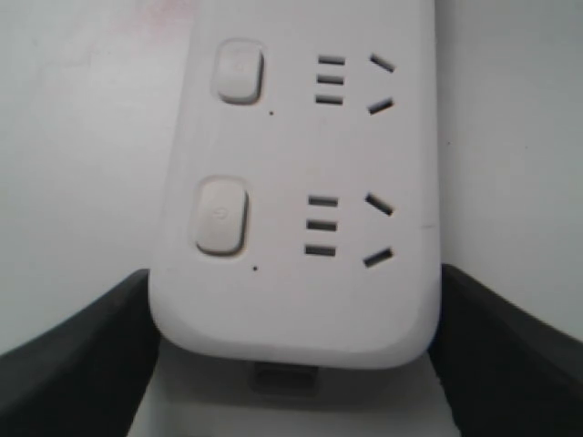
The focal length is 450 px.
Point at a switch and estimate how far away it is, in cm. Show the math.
Pixel: (240, 63)
Edges: (216, 70), (261, 74)
Size in pixels = √((261 − 216)² + (74 − 70)²) = 45 px
Actual size ≈ 1.1 cm
Depth = focal length × actual size / size in pixels = 450 × 1.1 / 45 = 11.0 cm
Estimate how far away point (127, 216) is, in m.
0.137
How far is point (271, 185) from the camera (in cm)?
10.4
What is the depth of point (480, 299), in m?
0.094
